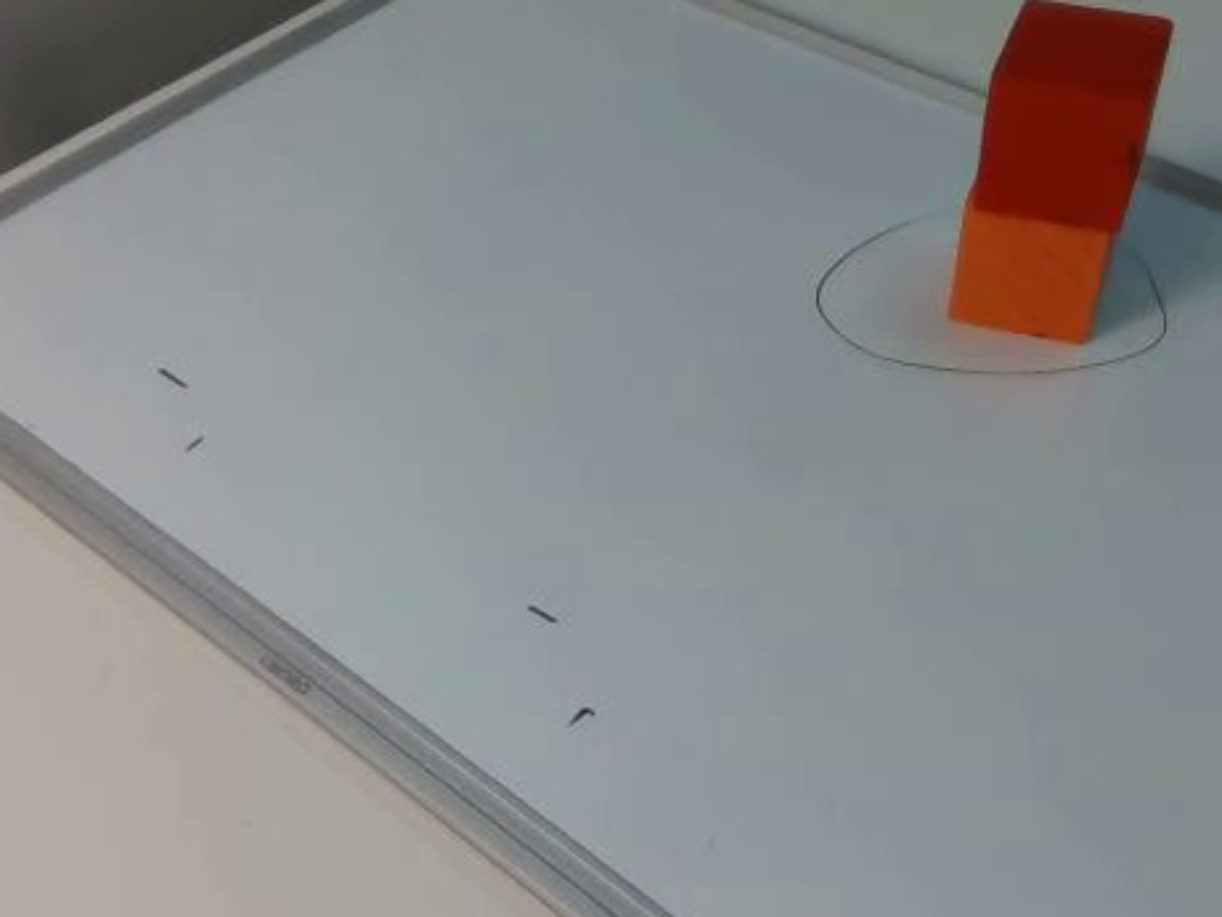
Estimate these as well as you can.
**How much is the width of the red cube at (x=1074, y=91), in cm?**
5.0

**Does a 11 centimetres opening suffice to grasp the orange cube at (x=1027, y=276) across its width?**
Yes

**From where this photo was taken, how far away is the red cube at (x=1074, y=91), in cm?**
50.7

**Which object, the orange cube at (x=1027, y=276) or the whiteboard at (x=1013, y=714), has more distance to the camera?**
orange cube

